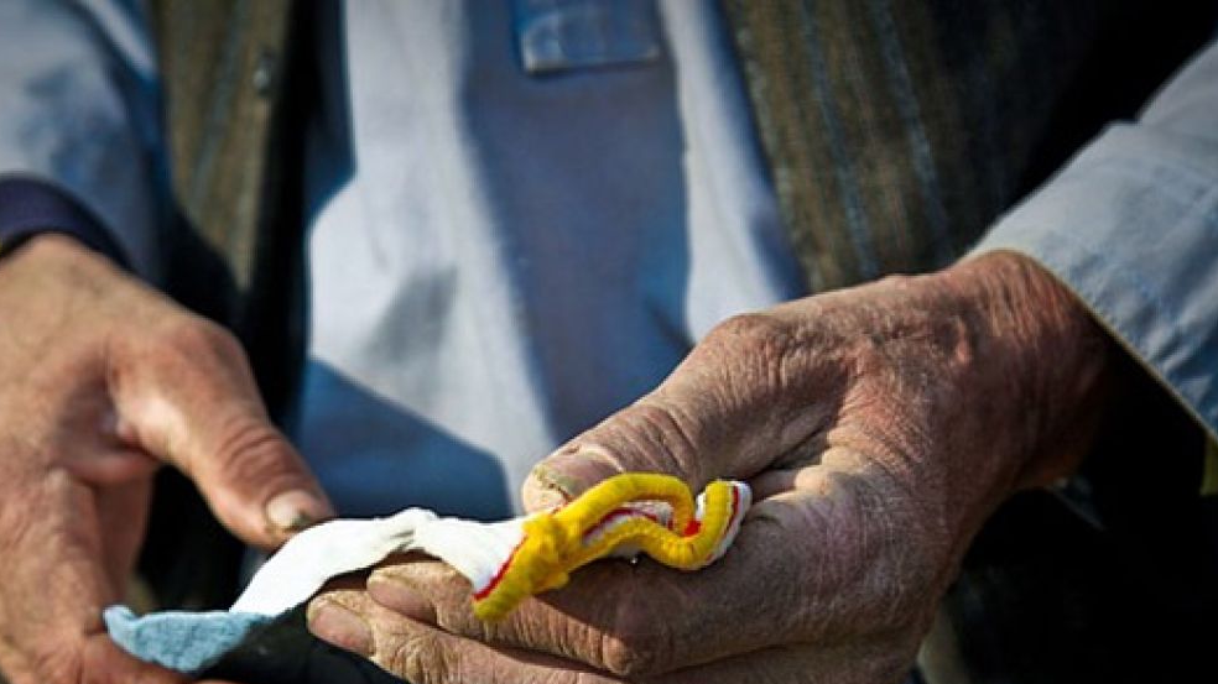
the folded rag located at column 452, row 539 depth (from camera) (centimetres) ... 52
